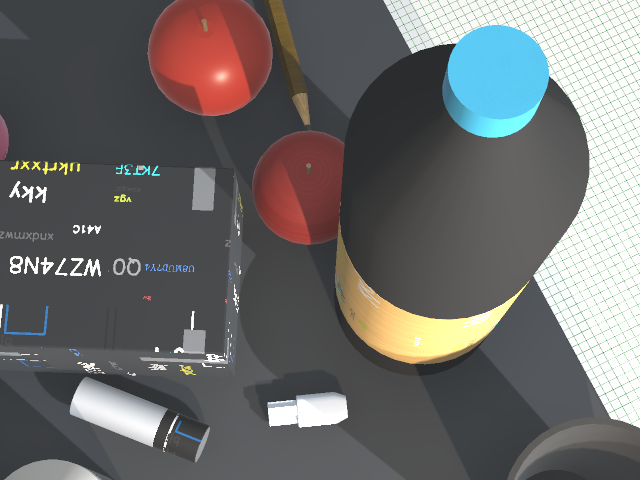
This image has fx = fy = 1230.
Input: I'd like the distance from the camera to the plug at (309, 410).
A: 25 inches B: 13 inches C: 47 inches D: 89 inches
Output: A
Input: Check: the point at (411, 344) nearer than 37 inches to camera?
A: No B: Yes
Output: B
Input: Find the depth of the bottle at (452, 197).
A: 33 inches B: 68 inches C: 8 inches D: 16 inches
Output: D
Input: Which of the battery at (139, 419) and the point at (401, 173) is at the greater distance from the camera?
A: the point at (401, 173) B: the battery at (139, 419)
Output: B
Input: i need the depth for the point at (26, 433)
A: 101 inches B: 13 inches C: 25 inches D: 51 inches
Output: C
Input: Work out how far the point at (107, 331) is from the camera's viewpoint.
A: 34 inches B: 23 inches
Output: B
